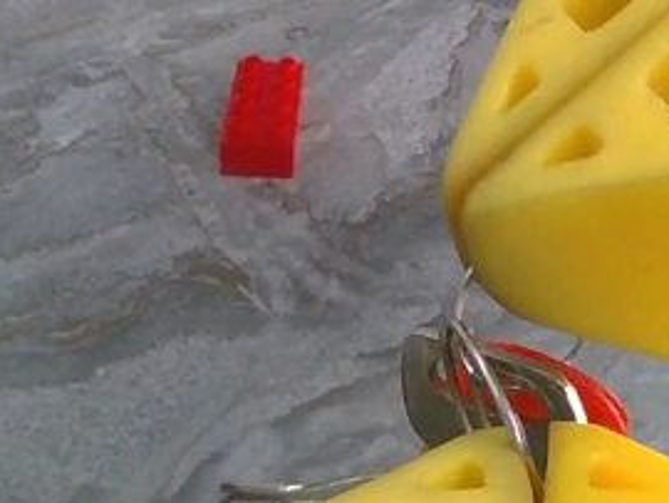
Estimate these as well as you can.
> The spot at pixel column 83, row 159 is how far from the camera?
around 44.5 centimetres
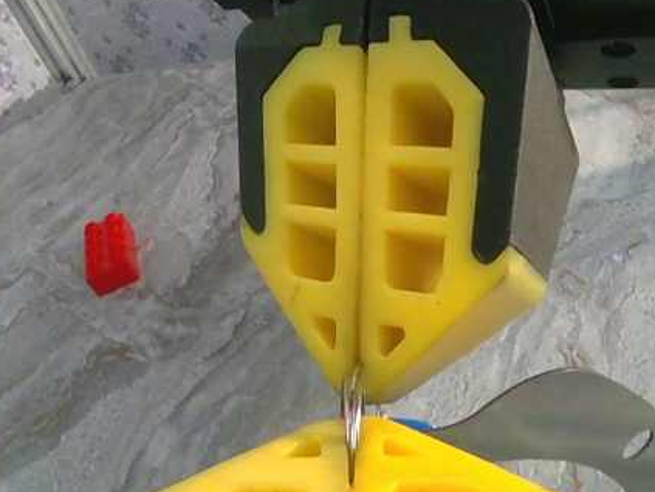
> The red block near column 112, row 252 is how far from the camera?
around 43.1 centimetres
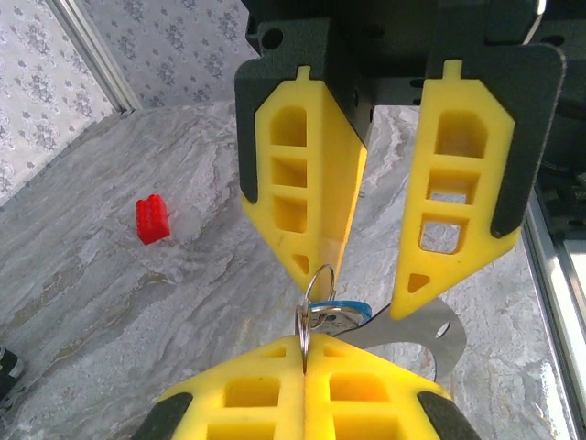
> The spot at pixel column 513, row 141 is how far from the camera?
around 7.6 centimetres
